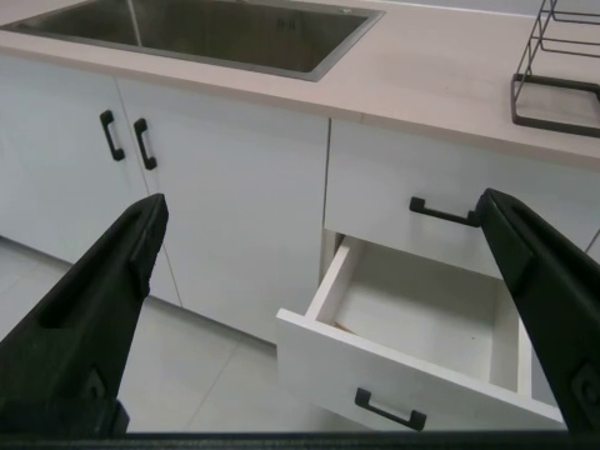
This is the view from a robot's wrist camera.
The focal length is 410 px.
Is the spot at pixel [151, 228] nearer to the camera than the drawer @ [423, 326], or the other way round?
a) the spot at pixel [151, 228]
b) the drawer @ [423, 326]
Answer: a) the spot at pixel [151, 228]
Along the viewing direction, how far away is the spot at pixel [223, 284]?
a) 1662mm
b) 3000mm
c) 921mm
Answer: c) 921mm
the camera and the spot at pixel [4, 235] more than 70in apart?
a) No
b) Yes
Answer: a) No
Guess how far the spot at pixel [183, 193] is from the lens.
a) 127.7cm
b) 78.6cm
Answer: b) 78.6cm
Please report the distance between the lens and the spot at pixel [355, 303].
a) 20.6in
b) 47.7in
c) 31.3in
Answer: c) 31.3in
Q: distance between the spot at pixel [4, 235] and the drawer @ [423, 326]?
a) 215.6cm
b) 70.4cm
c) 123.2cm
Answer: c) 123.2cm
